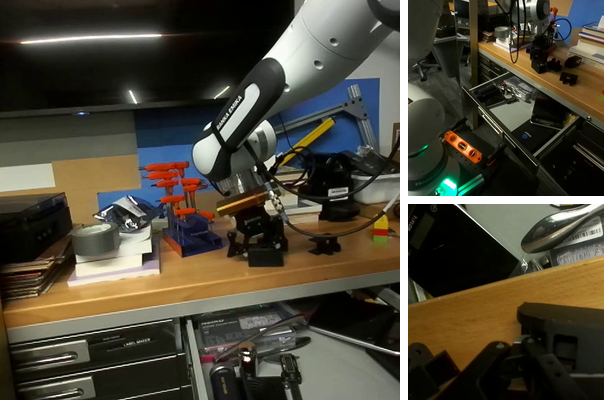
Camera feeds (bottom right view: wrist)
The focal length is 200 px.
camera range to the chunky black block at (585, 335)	115 millimetres
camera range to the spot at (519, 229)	321 millimetres
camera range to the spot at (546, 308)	143 millimetres
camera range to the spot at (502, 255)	307 millimetres
